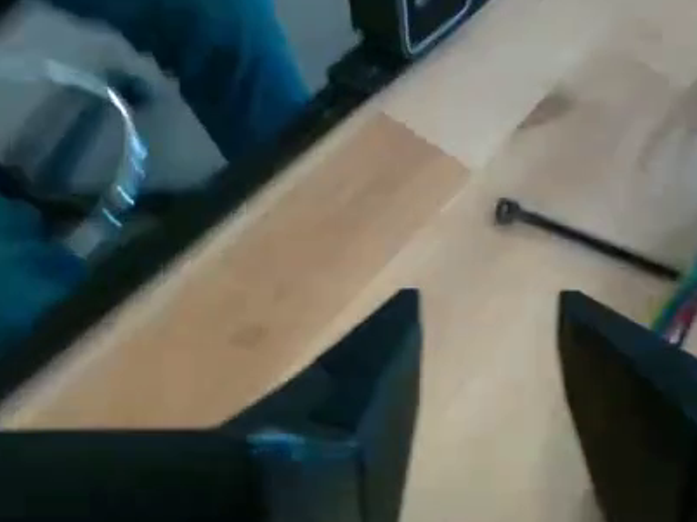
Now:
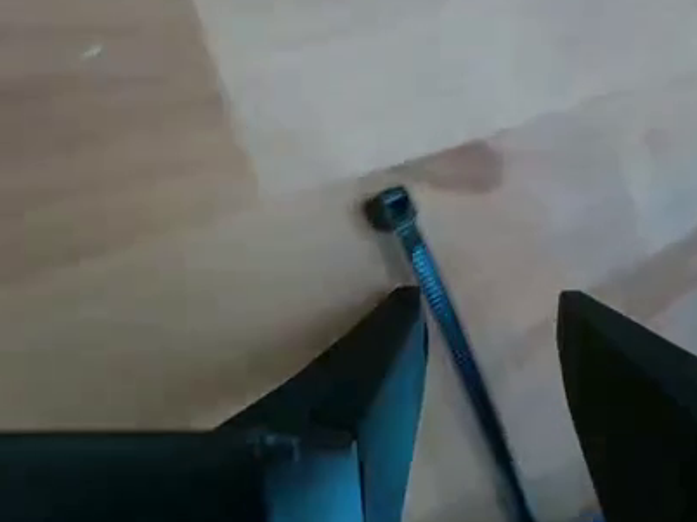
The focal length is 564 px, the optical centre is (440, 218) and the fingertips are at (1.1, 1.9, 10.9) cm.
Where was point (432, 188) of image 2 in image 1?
[536, 126]
